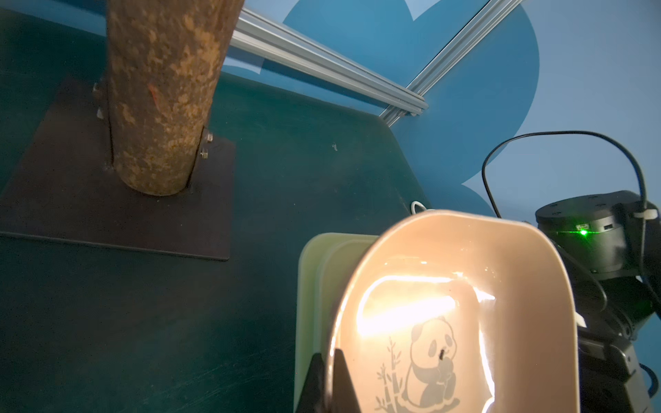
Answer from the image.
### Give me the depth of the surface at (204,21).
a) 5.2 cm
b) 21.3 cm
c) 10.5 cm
c

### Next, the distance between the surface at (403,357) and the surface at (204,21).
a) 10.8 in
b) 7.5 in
b

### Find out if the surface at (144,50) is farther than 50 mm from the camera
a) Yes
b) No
a

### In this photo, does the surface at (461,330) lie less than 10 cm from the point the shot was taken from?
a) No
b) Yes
a

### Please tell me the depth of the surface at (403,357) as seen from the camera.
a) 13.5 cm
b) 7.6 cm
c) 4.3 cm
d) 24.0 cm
a

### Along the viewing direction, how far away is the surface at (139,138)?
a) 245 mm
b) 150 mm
b

